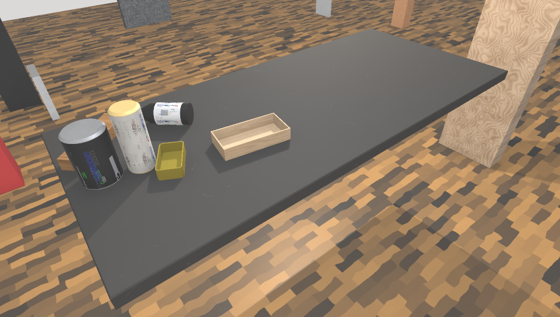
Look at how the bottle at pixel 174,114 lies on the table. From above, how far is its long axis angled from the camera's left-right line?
3 degrees.

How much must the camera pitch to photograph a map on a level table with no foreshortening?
52 degrees.

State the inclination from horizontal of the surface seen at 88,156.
90 degrees.

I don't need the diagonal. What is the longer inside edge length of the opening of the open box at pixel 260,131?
0.145 m.

